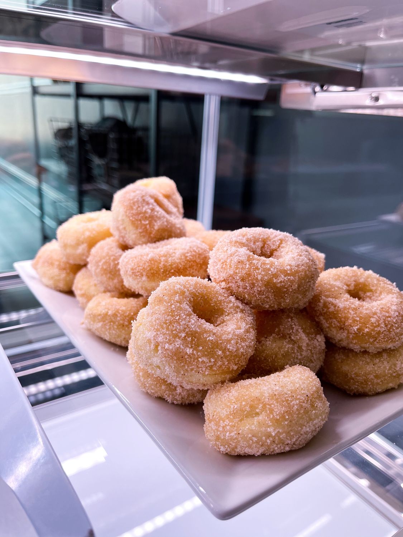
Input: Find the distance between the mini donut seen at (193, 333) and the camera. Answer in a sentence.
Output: The depth is 27.9 cm.
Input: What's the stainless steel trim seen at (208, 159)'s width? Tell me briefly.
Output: Something like 1.9 cm.
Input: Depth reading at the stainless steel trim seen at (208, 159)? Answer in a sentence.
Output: It's 78.6 cm away.
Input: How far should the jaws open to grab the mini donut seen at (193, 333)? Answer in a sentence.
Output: I'd say 5.5 cm.
